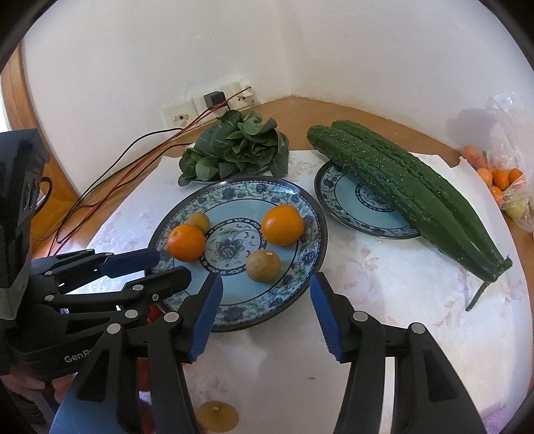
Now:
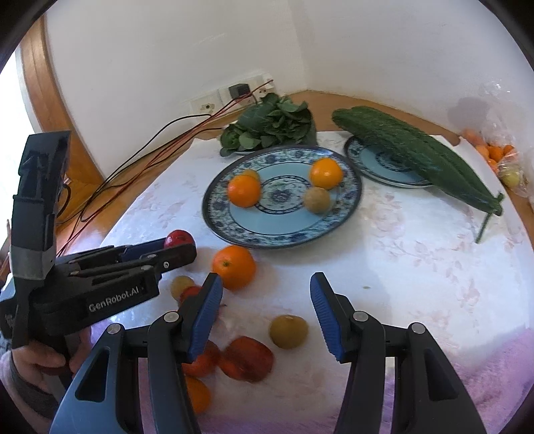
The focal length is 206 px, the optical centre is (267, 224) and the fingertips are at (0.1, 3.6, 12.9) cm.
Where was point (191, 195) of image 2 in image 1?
[144, 234]
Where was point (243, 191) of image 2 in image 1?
[183, 245]
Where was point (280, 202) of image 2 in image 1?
[226, 258]
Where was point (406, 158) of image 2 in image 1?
[393, 201]
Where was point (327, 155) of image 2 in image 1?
[290, 194]
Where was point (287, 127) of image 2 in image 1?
[250, 151]
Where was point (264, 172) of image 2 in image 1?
[218, 211]
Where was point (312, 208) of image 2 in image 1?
[256, 276]
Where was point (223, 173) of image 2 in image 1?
[174, 212]
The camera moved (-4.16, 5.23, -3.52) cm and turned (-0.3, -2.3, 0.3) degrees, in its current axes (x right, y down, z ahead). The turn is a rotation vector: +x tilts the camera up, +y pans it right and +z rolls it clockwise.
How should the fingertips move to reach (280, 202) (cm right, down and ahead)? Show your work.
Same point in image 1: (226, 258)
Lens distortion: small
Without the rotation = (226, 258) rotated by (0.3, 2.3, -0.3) degrees = (235, 257)
Shift in y = 257 - 202 = 55 px
Pixels from centre = 257 - 224 = 33 px
Depth = (focal length × move down - pixels from centre × move ahead) / shift = (206 × 5.23 - 33 × (-3.52)) / 55 = (1077.38 - (-116.16)) / 55 = 1193.54 / 55 = 21.7 cm
Right of the camera = (x - centre x) × depth / focal length = (280 - 267) × 21.7 / 206 = 1.4 cm
Down from the camera = (y - centre y) × depth / focal length = (202 - 224) × 21.7 / 206 = -2.3 cm
From the fingertips = (right, down, depth) - fingertips = (1.4, -2.3, 21.7) - (0.1, 3.6, 12.9) = (1.3, -5.9, 8.8) cm
If I closed now, would that point be between the fingertips? no
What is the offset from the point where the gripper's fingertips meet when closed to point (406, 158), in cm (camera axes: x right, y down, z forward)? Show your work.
Same point in image 1: (393, 201)
Lens distortion: too large to triangulate
Estimated depth ≈ 18.3 cm
Right of the camera ≈ 15.5 cm
Down from the camera ≈ -7.3 cm
From the fingertips = (right, down, depth) - fingertips = (15.5, -7.3, 18.3) - (0.1, 3.6, 12.9) = (15.4, -10.9, 5.4) cm
If I closed now, would that point be between the fingertips? no
